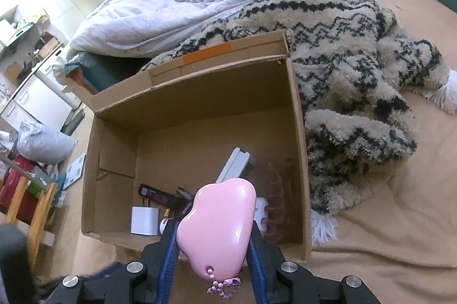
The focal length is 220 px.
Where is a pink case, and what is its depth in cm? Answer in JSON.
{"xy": [217, 230], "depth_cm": 10.3}
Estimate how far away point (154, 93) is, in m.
0.251
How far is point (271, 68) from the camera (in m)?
0.195
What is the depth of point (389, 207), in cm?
19.4
